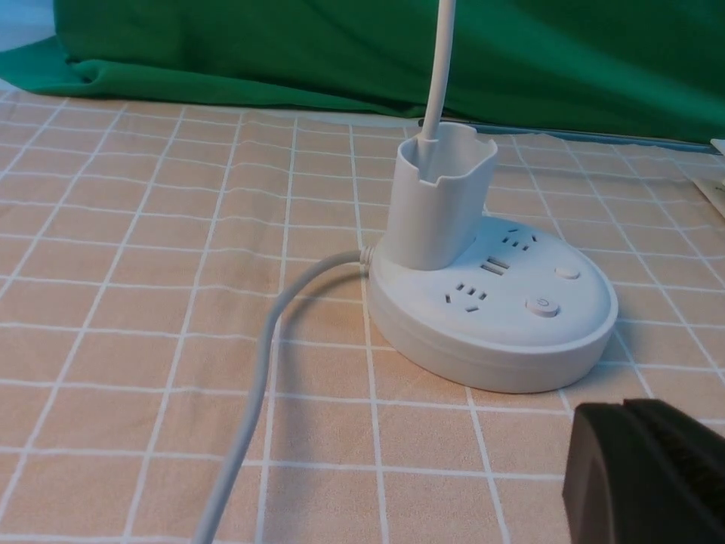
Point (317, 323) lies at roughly 0.382 m from the camera.
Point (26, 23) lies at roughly 0.794 m from the camera.
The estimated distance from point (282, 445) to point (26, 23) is 0.702 m.
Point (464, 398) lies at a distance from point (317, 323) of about 0.093 m.
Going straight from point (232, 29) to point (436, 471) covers 0.467 m.
